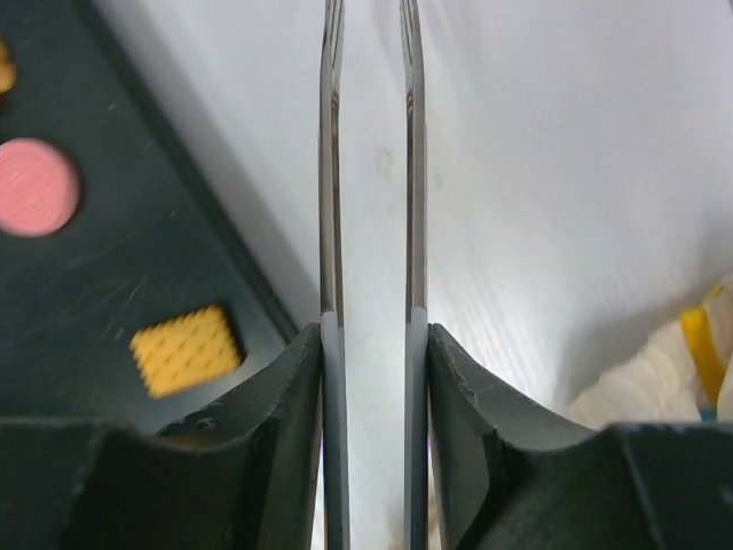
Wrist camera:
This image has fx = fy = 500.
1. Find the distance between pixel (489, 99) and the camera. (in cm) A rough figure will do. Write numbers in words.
twenty-three centimetres
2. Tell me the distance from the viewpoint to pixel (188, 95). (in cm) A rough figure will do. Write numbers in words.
twenty-four centimetres
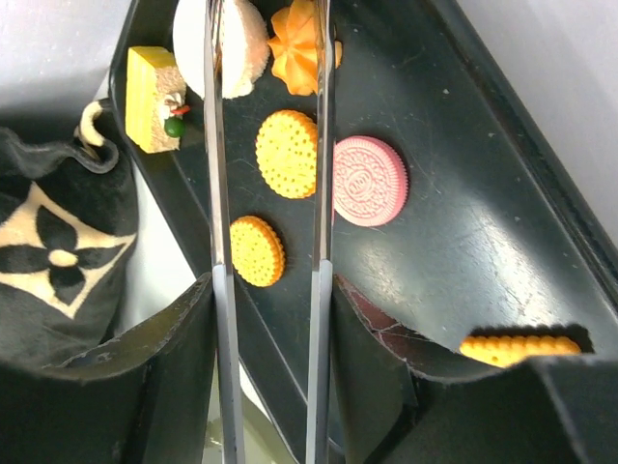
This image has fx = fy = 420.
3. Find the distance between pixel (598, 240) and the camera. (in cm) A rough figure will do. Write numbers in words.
fourteen centimetres
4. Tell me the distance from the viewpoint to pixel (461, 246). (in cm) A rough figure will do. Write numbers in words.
nineteen centimetres
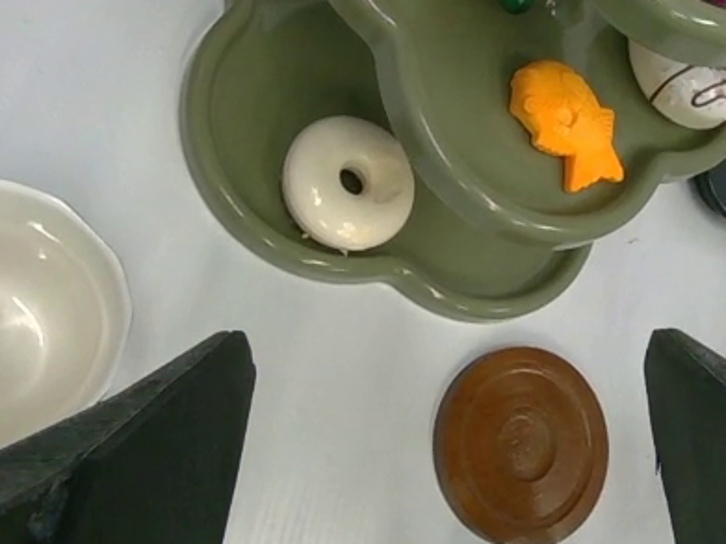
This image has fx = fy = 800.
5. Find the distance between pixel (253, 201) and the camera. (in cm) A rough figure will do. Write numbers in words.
forty-one centimetres
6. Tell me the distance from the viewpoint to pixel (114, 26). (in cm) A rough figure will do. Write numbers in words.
forty-one centimetres
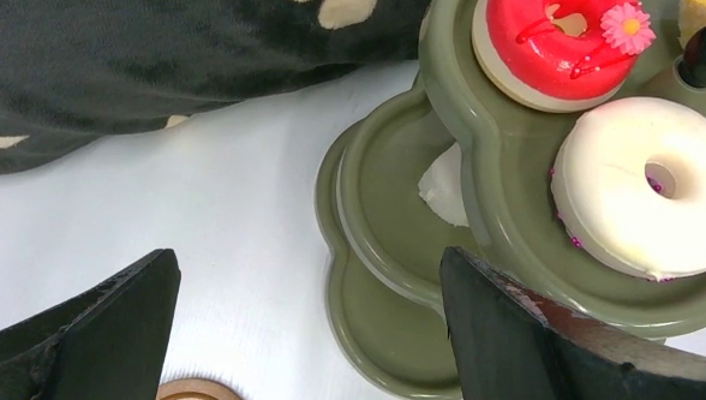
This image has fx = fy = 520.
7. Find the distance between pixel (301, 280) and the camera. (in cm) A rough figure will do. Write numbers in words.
forty-three centimetres
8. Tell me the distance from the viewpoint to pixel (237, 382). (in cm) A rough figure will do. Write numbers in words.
forty centimetres
